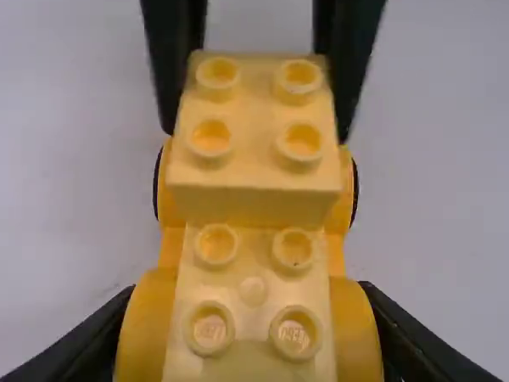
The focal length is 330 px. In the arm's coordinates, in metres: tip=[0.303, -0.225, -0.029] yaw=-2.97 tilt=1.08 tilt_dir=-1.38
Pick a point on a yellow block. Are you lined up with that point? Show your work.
Yellow block: pixel (254, 119)
Spot straight below the gripper: (248, 301)
Offset right in the image ≈ 0.003 m
Offset up in the image ≈ 0.024 m
Image right, in the arm's axes = (cos(yaw), sin(yaw)) = (cos(-2.97), sin(-2.97)) = (-0.985, -0.171)
Image up, in the arm's axes = (-sin(yaw), cos(yaw)) = (0.171, -0.985)
Move = offset right × image right + offset up × image up = 0.003 × (-0.985, -0.171) + 0.024 × (0.171, -0.985) = (0.001, -0.024) m
New position = tip + move = (0.303, -0.225) + (0.001, -0.024) = (0.304, -0.249) m
Length of the move = √(0.001² + (-0.024)²) = 0.024 m
Lined up (within 0.02 m)? 0.024 ≥ 0.02, so no
